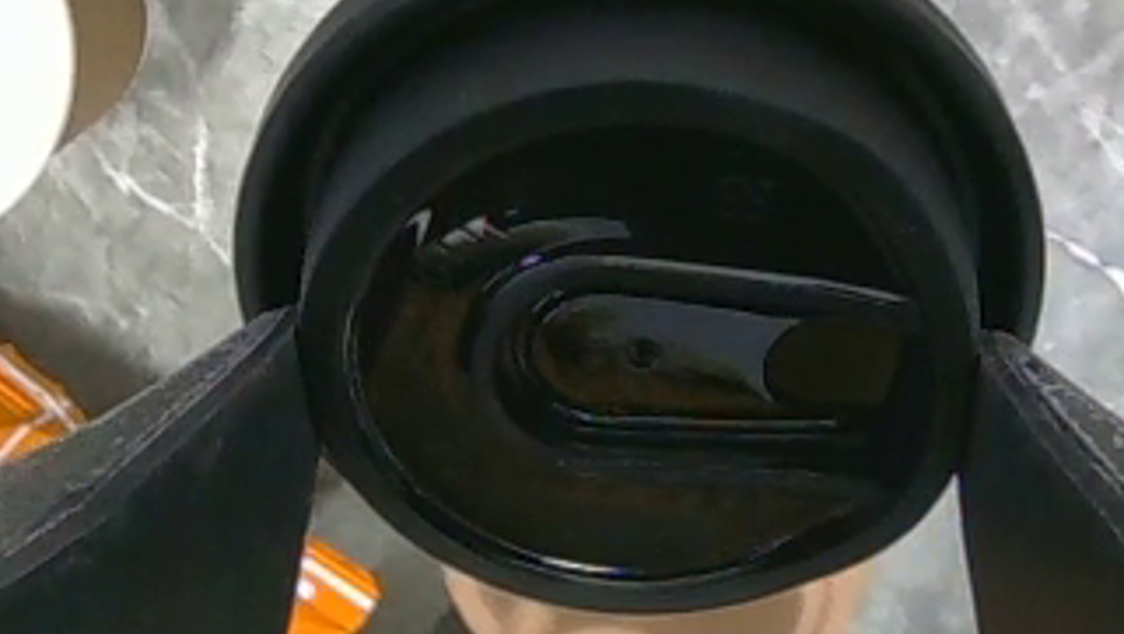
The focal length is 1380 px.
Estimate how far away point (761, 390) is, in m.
0.143
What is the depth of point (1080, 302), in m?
0.393
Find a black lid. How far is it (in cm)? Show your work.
Position in the image: (642, 201)
Edge pixels: (298, 63), (965, 426)
Size in pixels = √((965 - 298)² + (426 - 63)²) = 759 px
True size ≈ 7.6 cm
Distance = focal length × true size / size in pixels = 1380 × 7.6 / 759 = 13.8 cm
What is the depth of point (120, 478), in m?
0.097
